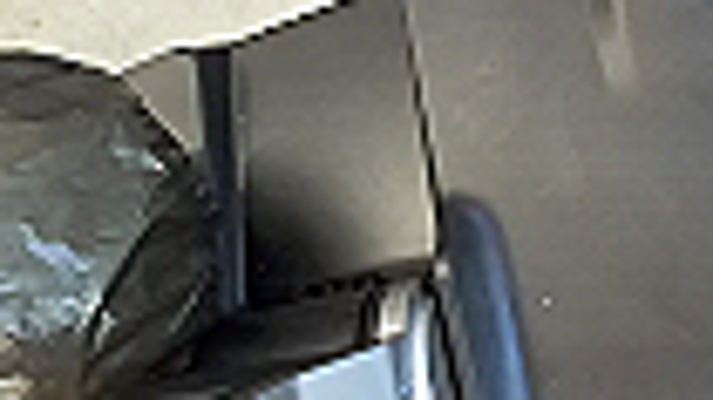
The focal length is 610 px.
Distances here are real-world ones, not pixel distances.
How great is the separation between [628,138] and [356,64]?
23.3cm

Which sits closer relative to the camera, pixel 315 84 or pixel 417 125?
pixel 417 125

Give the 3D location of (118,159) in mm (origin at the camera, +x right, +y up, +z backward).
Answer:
(-134, 23, -362)

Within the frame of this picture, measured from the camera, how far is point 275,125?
1.786 ft

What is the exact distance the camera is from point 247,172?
54.6 cm

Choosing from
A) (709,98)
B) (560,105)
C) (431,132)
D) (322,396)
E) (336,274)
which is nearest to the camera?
(322,396)

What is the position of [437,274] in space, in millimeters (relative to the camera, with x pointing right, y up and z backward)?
(52, -47, -382)

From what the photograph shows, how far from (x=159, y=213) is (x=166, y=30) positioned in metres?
0.595

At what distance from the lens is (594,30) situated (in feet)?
1.305

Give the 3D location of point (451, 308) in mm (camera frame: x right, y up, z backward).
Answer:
(59, -68, -375)

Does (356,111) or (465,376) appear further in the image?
(356,111)

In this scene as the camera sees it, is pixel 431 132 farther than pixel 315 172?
No

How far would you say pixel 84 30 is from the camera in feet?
3.104

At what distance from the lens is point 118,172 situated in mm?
358

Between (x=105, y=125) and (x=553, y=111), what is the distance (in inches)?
10.92

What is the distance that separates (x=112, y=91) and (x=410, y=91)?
21.3 cm

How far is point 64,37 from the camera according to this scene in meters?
0.961

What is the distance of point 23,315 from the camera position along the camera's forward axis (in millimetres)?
309

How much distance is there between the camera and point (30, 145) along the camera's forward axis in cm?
33.4

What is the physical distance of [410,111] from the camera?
1.573ft

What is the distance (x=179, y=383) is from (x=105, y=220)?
9.7 centimetres

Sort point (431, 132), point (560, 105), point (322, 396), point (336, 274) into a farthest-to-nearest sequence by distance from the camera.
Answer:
point (336, 274) → point (431, 132) → point (560, 105) → point (322, 396)

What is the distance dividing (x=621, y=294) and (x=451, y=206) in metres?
0.123
